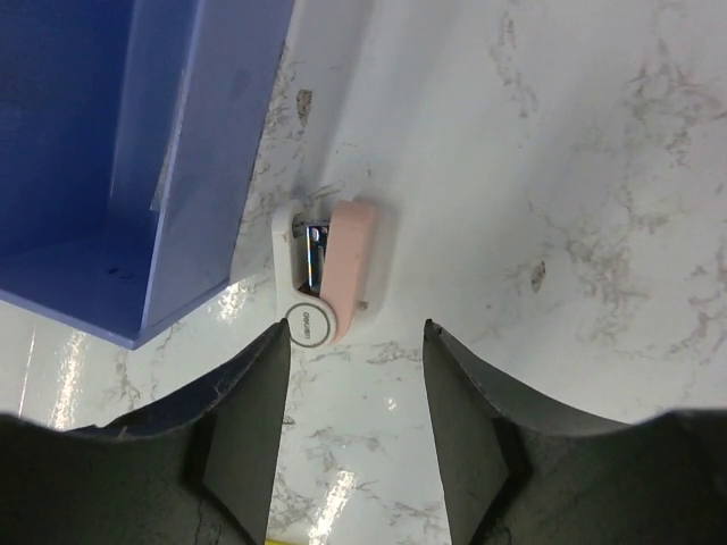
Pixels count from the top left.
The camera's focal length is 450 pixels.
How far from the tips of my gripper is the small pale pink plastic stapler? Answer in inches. roughly 2.3 in
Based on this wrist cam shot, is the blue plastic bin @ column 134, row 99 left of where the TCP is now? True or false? true
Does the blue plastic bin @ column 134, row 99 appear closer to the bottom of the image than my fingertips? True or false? false
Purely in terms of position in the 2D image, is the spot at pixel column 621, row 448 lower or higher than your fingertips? lower
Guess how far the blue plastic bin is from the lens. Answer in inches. roughly 8.2 in
